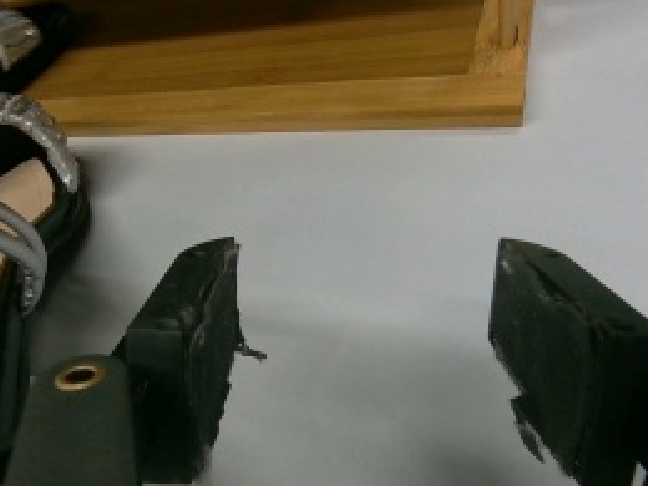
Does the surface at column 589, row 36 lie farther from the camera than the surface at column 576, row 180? yep
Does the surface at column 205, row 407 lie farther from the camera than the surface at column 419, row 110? nope
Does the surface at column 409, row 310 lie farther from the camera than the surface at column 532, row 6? nope
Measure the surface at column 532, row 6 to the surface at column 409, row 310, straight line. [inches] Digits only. 5.8
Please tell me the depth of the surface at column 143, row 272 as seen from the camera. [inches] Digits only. 7.4
